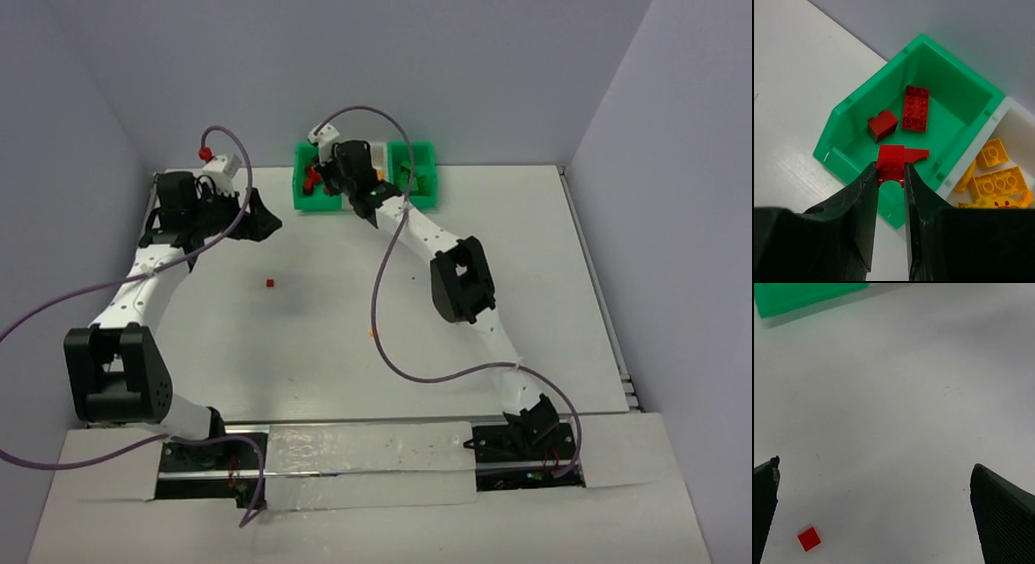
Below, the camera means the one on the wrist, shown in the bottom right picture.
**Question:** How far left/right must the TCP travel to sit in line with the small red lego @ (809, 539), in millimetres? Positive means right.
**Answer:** -65

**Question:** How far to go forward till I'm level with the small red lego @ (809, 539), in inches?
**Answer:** 1.5

